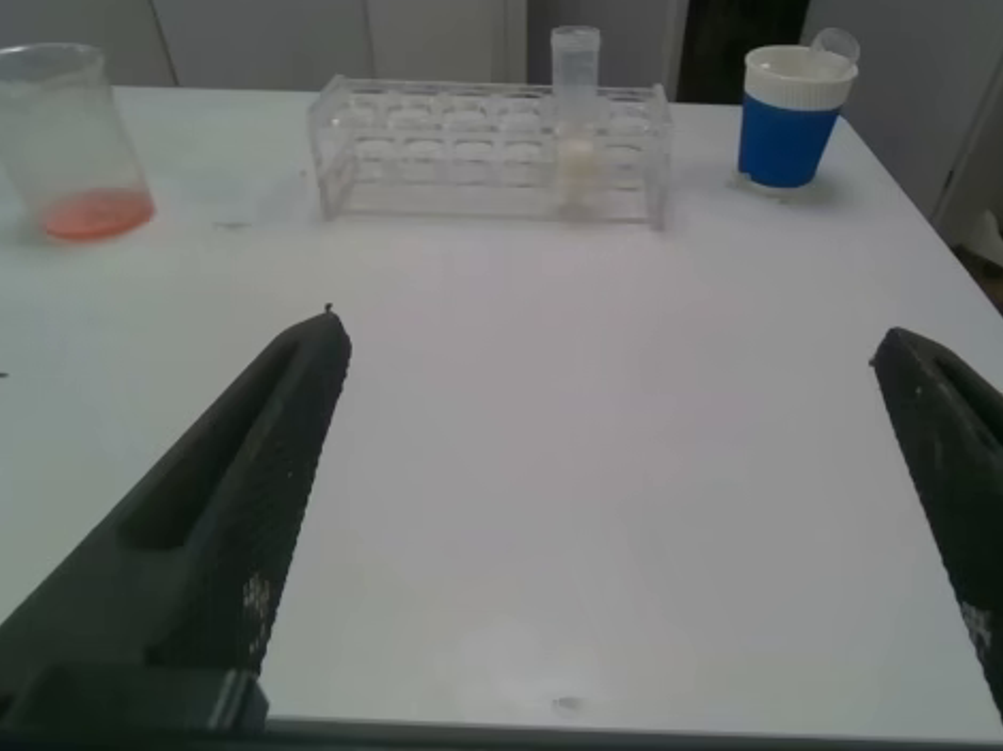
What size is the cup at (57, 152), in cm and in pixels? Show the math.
Actual size ≈ 12.1 cm
Endpoints: (22, 48), (87, 240)
Size in pixels = sqrt((87 - 22)^2 + (240 - 48)^2) = 203 px
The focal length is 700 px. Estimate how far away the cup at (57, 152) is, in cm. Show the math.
Distance from the camera = focal length * actual size / size in pixels = 700 * 12.1 / 203 = 41.7 cm
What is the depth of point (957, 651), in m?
0.256
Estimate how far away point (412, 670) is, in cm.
24.7
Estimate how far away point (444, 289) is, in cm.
42.3
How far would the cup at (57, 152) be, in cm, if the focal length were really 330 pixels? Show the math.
Distance from the camera = focal length * actual size / size in pixels = 330 * 12.1 / 203 = 19.7 cm
